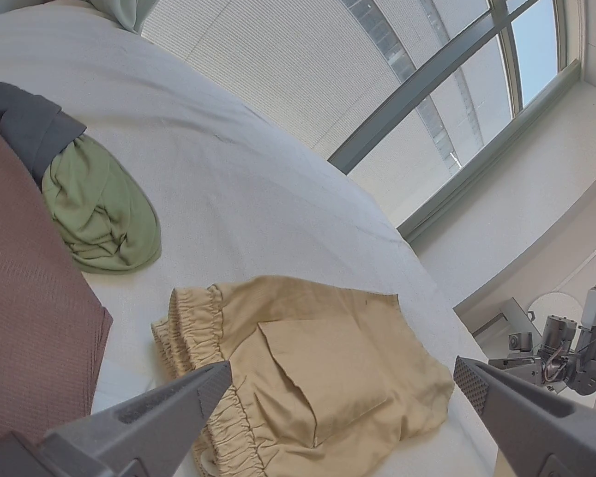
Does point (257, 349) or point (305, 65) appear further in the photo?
point (305, 65)

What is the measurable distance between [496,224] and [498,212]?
0.106 m

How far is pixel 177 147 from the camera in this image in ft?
1.168

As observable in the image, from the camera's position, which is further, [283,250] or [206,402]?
[283,250]

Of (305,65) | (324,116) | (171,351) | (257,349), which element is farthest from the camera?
(324,116)

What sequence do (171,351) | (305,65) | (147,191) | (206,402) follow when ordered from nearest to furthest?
(206,402)
(171,351)
(147,191)
(305,65)

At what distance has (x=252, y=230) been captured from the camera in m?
0.351

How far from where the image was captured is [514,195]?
4.770 feet

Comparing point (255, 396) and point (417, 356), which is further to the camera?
point (417, 356)

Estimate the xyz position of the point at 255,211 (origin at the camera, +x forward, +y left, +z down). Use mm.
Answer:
(394, 70, -45)

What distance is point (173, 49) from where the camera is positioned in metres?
0.791

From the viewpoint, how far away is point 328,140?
1.407 metres

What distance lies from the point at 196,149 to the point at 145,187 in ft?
0.567

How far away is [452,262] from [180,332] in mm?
2112

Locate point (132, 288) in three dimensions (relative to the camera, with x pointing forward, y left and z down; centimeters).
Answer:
(17.7, 13.6, 3.9)

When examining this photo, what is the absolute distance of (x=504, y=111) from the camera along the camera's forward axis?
148.0 cm

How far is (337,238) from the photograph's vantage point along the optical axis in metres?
0.569

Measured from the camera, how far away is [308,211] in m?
0.563

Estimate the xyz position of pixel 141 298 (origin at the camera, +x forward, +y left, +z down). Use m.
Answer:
(0.176, 0.128, 0.047)

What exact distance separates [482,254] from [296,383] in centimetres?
206.9

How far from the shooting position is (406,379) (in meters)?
0.324

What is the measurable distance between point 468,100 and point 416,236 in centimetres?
120.6

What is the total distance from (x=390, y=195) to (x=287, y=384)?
189.3 centimetres
